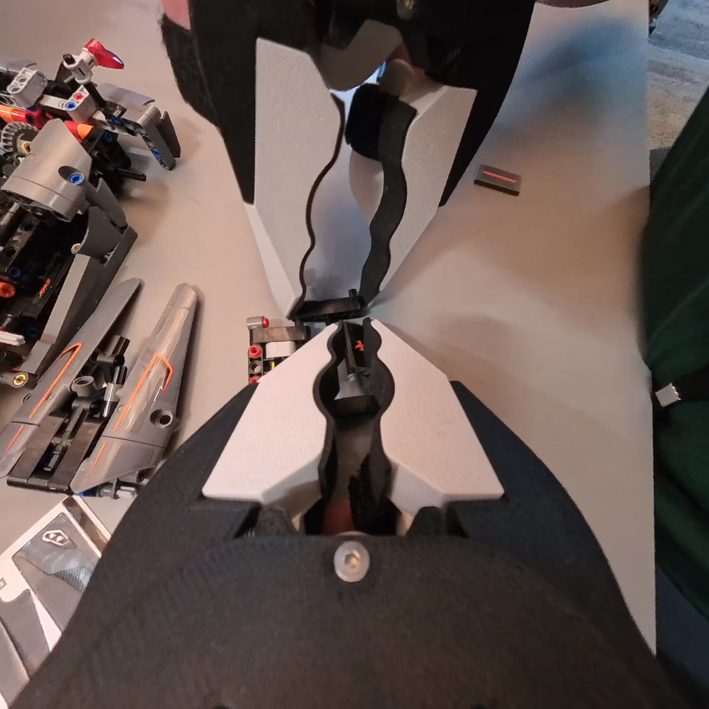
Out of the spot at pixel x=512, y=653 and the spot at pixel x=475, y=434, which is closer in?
the spot at pixel x=512, y=653

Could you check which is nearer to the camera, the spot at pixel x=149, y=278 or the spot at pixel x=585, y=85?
the spot at pixel x=149, y=278

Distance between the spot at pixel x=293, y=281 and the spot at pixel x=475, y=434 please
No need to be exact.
9 centimeters

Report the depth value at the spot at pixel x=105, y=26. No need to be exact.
24 centimeters

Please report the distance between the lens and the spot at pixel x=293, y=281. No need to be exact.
13 centimeters

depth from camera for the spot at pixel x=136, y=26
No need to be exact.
24 centimeters

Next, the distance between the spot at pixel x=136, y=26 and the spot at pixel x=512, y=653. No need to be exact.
42 centimeters

